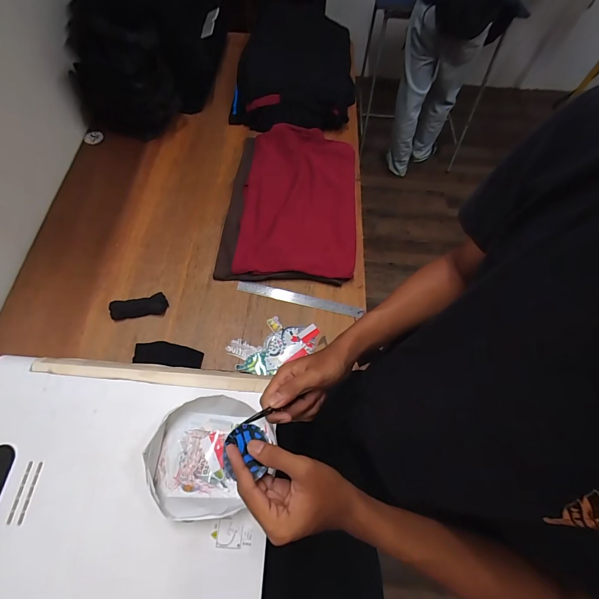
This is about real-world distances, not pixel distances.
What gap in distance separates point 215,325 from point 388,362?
0.48 m

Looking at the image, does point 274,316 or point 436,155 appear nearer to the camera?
point 274,316

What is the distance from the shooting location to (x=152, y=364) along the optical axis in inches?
23.68

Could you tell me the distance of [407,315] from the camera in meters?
0.46

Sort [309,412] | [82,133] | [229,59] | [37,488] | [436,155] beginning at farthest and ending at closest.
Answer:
[436,155]
[229,59]
[82,133]
[37,488]
[309,412]

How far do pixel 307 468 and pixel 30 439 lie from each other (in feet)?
1.58

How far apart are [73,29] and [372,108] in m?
1.76

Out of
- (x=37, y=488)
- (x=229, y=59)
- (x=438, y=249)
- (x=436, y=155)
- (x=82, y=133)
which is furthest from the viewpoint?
(x=436, y=155)

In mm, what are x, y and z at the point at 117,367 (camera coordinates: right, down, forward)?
(-329, 122, 582)

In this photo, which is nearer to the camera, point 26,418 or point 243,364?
point 26,418

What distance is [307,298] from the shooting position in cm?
84.4

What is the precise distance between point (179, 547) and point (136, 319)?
0.50m

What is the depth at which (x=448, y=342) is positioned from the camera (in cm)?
44.4

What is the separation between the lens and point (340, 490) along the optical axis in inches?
12.93

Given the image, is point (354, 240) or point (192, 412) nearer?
point (192, 412)

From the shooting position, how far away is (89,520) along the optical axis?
1.586 ft

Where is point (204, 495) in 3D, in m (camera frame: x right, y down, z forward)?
(-0.146, 0.300, 0.493)

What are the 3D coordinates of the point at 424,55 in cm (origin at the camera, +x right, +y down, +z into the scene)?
(59.5, -116.0, 153.5)

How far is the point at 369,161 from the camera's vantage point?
223.6 cm

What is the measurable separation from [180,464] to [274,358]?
30.8 centimetres

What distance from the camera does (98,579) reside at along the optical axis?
1.478ft

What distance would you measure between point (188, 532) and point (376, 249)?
5.360ft

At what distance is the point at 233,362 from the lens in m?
0.77
